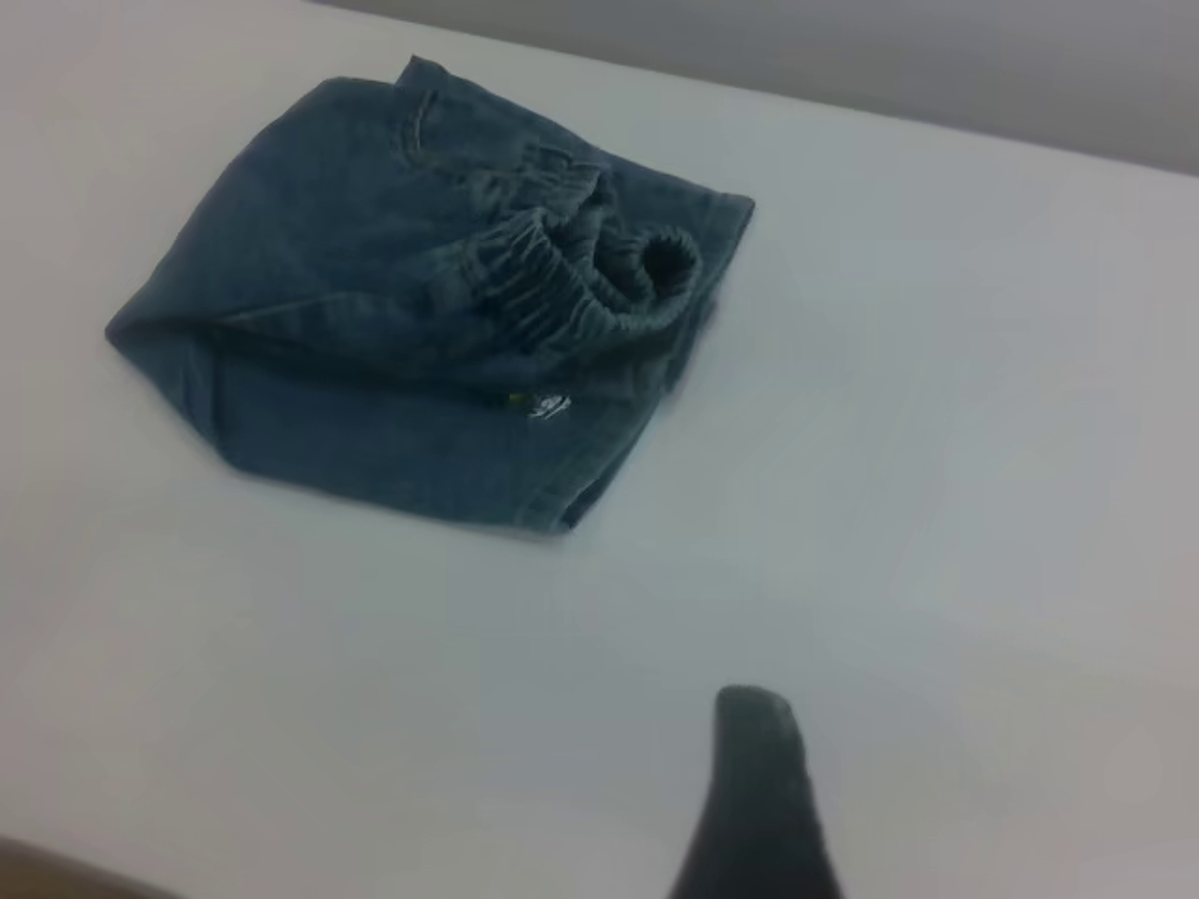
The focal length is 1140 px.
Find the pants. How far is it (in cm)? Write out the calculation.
Position in the image: (375, 319)
Edges: (197, 206), (658, 405)
Span in pixels = √((658 − 197)² + (405 − 206)²) = 502 px
Real span ≈ 25.7 cm
Distance from the camera = focal length × real span / span in pixels = 1140 × 25.7 / 502 = 58.4 cm
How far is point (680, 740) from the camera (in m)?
0.470
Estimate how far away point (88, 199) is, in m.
0.649
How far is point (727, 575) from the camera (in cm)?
51.7
